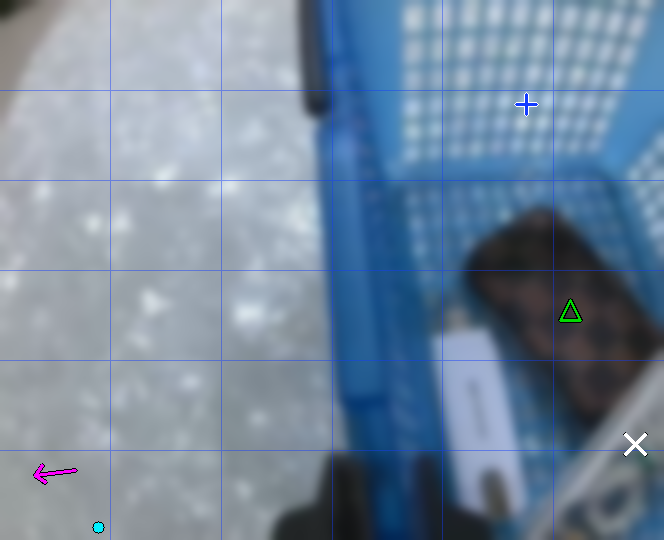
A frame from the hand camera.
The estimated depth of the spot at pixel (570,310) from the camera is 0.200 m.
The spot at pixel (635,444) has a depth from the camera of 0.159 m.
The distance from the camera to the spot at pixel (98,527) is 0.203 m.
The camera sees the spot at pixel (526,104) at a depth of 0.223 m.
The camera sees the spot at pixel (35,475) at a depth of 0.218 m.
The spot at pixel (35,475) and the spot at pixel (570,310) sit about 0.280 m from each other.
